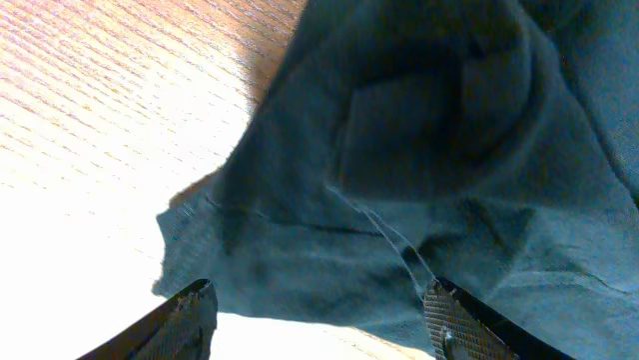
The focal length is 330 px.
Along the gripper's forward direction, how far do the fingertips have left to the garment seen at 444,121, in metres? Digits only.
0.038
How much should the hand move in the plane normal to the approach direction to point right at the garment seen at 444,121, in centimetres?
right by 4.3, up by 4.2
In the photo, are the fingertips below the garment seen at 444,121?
yes
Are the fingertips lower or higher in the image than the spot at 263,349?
higher
